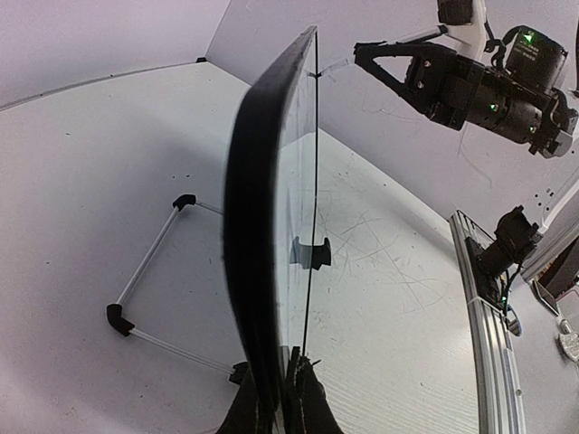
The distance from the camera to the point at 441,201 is 68 cm.
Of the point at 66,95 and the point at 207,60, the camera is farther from the point at 207,60.
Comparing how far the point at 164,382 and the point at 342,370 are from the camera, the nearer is the point at 164,382.
